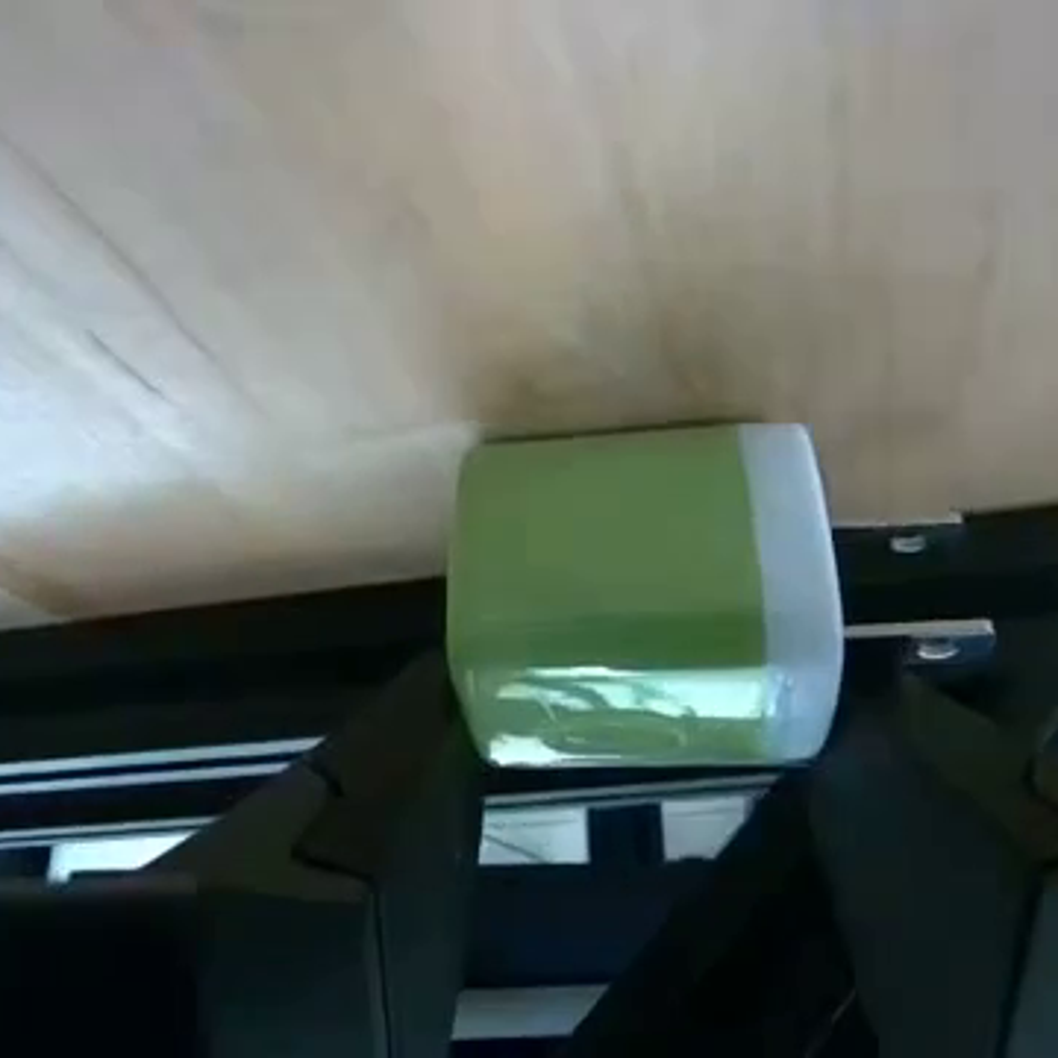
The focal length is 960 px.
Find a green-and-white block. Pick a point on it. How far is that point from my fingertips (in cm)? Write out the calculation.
Where the fingertips would meet: at (662, 686), depth ~ 10.9 cm
Green-and-white block: at (633, 601), depth ~ 8.7 cm
Forward = object depth - fingertip depth = 8.7 - 10.9 = -2.2 cm
Right of the fingertips ~ -0.5 cm
Down from the fingertips ~ -1.1 cm
Straight-line distance = sqrt(forward**2 + right**2 + down**2) = sqrt((-2.2)**2 + (-0.5)**2 + (-1.1)**2) = 2.5 cm
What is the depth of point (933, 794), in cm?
7.2
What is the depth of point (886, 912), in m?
0.08
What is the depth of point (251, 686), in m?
0.14
